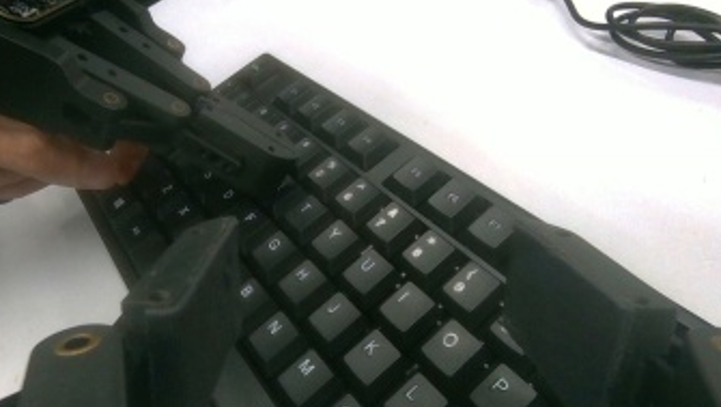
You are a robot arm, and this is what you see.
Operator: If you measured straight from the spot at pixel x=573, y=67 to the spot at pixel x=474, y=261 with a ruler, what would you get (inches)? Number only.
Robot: 5.3
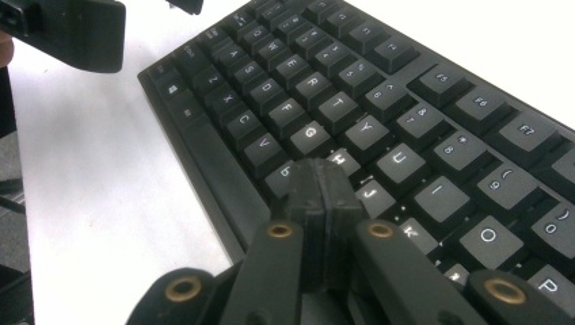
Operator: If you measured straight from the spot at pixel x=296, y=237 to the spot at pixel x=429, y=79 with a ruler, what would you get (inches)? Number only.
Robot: 3.9
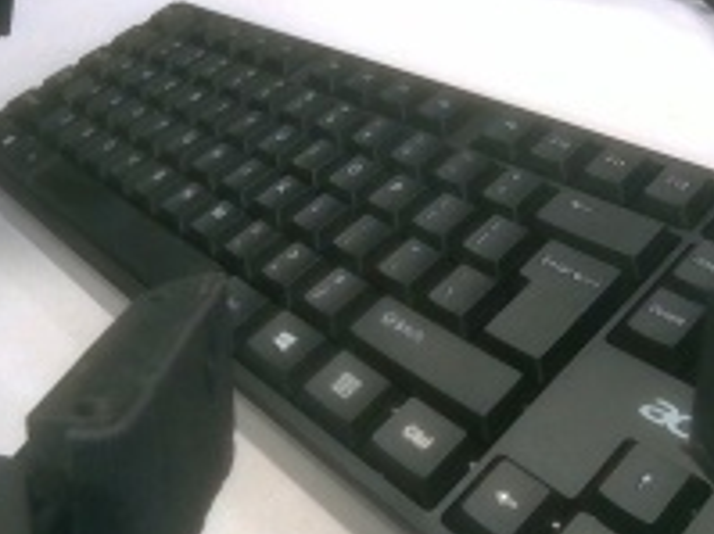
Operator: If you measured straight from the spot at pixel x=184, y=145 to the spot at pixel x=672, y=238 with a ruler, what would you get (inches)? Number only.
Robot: 6.7
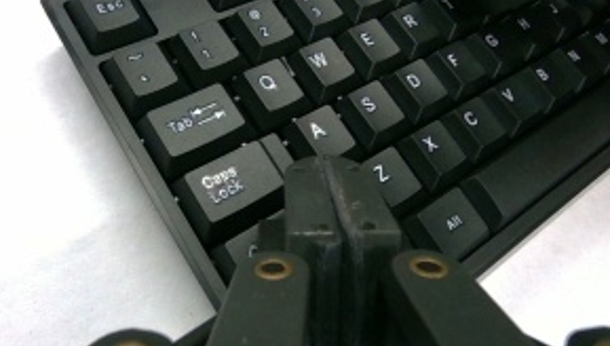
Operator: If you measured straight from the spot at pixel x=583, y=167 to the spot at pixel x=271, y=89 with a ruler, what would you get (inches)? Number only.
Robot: 4.1
